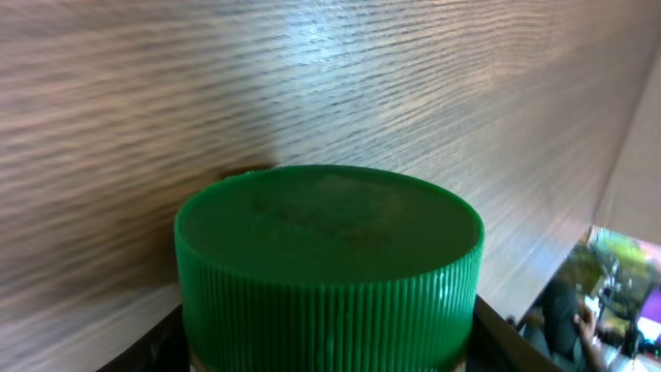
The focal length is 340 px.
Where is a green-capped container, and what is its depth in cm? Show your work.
Pixel: (328, 251)
Endpoints: (179, 269), (478, 267)
Apparent span = √((478 − 179)² + (269 − 267)²) = 299 px
True span ≈ 5.5 cm
Depth = focal length × true span / apparent span = 340 × 5.5 / 299 = 6.3 cm
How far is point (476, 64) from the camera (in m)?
0.175
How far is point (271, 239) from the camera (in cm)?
6.2
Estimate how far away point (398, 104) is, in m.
0.144
